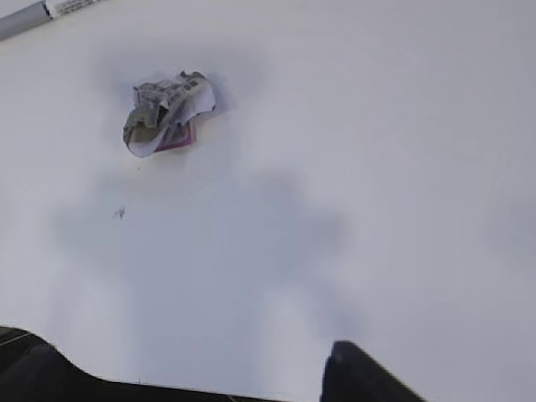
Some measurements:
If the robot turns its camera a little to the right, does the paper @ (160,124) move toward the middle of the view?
No.

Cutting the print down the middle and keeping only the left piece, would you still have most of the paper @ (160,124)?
Yes.

